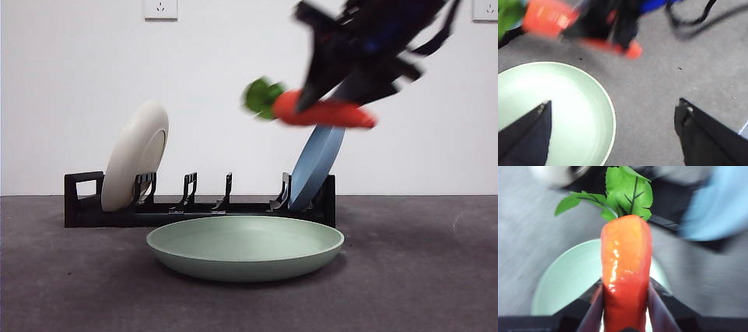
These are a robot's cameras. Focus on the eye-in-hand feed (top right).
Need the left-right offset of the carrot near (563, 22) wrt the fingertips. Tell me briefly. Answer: 2.5 inches left, roughly.
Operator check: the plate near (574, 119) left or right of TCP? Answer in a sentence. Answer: I'd say left.
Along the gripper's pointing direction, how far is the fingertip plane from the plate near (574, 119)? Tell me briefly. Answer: Close to 11.2 inches.
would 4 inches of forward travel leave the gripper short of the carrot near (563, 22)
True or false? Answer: true
